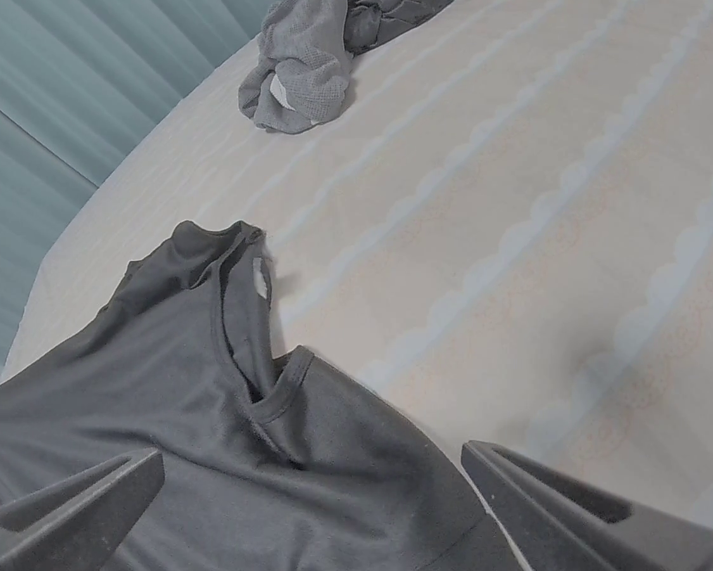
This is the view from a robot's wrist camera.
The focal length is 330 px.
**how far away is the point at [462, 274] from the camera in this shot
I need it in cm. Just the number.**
18.0

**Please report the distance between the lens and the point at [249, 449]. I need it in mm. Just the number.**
172

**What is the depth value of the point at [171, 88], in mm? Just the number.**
1136

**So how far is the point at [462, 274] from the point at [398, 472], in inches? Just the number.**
4.2

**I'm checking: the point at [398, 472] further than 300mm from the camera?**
No

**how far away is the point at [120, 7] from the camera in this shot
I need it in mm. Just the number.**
826

